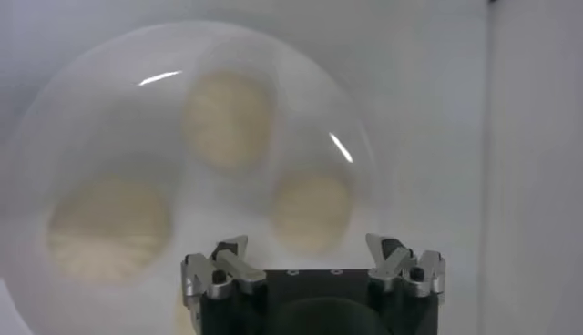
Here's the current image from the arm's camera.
Measured from the camera, the spot at pixel [567, 315] is 307 millimeters away.
Measured from the camera, the spot at pixel [443, 67] is 365 millimeters away.
Measured from the camera, the spot at pixel [254, 28] is 285 millimeters away.
Measured from the camera, the spot at pixel [1, 199] is 210 millimeters away.
Measured from the camera, the spot at pixel [471, 234] is 383 millimeters away.
Measured from the camera, the spot at pixel [516, 162] is 359 millimeters away.
